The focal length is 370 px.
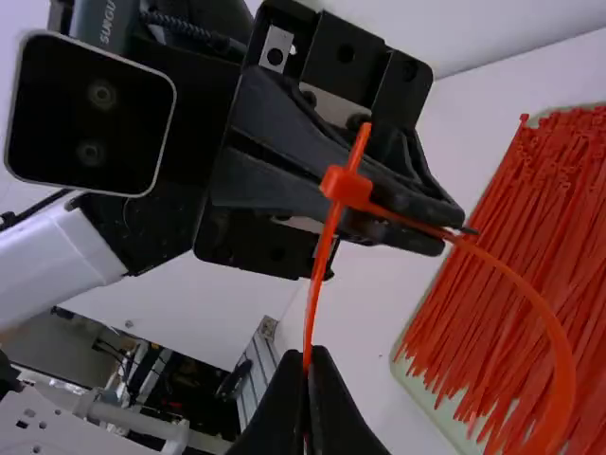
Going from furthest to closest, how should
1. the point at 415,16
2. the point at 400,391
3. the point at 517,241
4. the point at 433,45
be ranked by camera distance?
the point at 433,45 → the point at 415,16 → the point at 400,391 → the point at 517,241

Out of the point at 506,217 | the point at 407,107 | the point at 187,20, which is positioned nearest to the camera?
the point at 407,107

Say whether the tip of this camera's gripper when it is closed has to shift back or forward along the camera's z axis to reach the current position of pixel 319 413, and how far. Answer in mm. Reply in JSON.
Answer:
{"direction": "back", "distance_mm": 33}

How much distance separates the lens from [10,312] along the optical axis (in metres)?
0.232

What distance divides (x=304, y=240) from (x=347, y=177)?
0.086 meters

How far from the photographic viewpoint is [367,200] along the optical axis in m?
0.074

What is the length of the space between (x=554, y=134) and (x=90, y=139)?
47.1cm

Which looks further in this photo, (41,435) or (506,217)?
(506,217)

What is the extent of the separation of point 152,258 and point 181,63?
124mm

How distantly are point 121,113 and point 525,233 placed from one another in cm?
40.6

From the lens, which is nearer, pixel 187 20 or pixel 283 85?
pixel 283 85

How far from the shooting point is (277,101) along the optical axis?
0.104 metres

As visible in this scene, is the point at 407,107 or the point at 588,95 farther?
the point at 588,95

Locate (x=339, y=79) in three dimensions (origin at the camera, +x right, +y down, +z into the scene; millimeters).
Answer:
(13, -56, 136)

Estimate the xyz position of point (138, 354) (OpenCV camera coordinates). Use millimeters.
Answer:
(-785, 584, 1751)

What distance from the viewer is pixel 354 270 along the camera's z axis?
2.242 ft

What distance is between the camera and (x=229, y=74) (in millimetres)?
141

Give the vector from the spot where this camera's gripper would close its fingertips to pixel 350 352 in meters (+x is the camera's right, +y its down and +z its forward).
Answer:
(0.072, 0.152, 0.482)

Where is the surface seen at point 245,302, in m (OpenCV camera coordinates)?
(-0.132, 0.160, 0.839)

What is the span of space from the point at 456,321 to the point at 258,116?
1.259ft

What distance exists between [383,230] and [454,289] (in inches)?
16.03

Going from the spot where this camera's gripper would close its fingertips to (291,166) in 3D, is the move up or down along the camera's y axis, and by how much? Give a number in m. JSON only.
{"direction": "up", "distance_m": 0.053}

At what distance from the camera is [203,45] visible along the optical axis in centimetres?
16.8

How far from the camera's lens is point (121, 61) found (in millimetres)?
107

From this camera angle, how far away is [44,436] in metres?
0.297

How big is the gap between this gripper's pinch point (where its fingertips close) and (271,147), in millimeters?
61

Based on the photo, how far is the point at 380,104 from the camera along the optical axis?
13.6 cm
